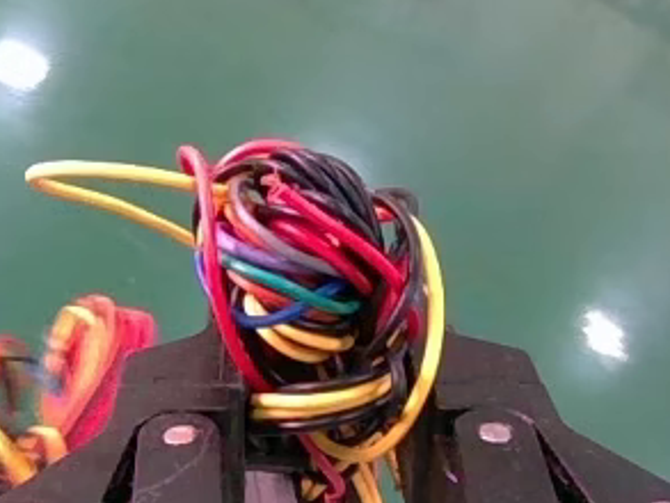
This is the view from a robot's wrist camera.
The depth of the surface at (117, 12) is 2.5 metres.
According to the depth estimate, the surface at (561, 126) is 3.1 metres from the camera.
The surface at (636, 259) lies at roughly 2.7 metres from the camera.
